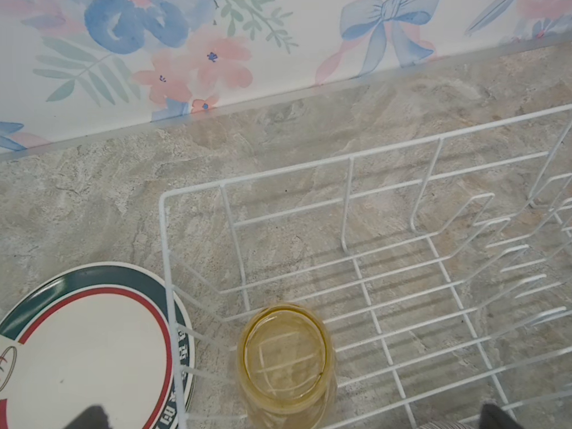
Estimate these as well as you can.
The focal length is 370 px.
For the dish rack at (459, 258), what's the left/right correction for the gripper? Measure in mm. 180 to the right
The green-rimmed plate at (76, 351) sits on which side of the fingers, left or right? left
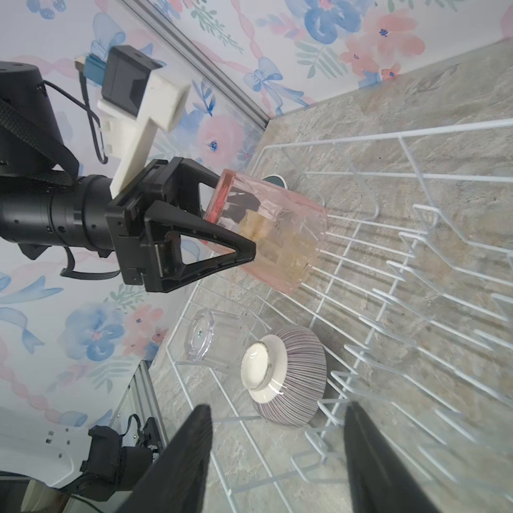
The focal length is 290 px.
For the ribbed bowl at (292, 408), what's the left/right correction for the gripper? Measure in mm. 18 to the right
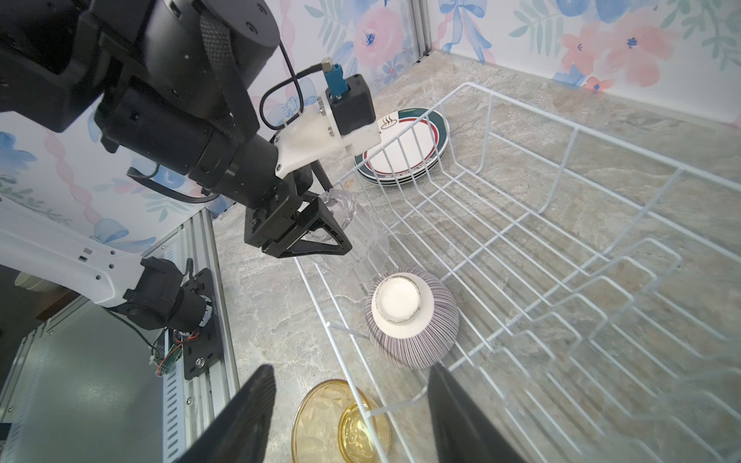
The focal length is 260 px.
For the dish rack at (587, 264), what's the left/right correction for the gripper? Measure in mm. 276 to the right
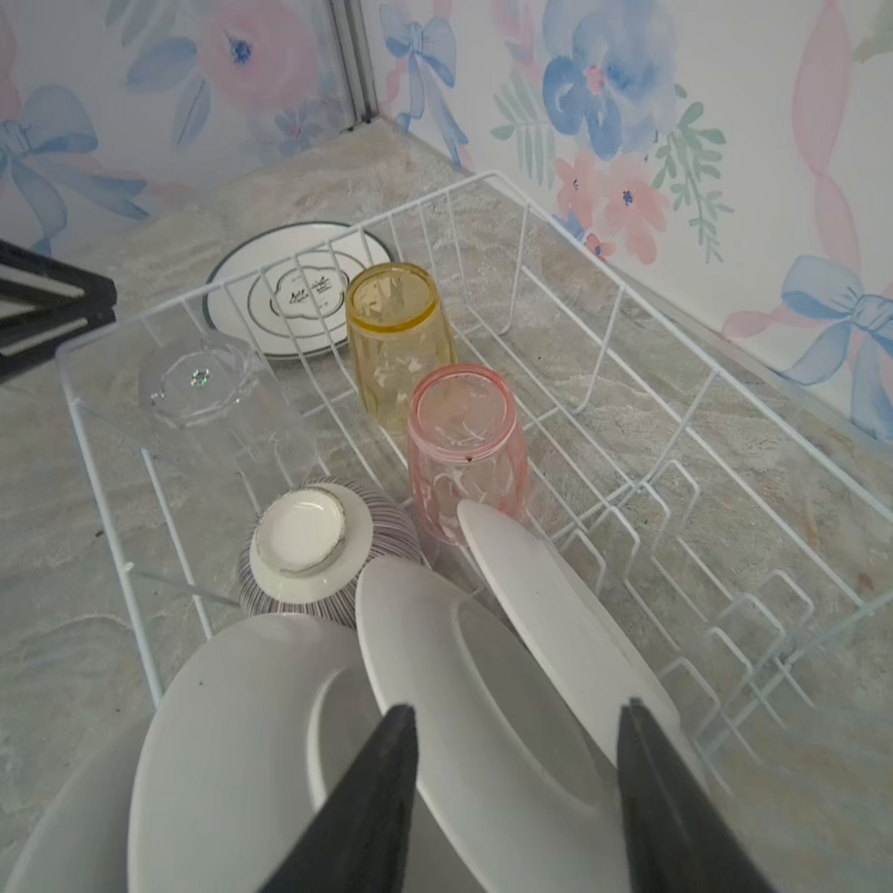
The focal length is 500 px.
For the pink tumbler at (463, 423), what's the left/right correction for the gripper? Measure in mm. 28 to the left
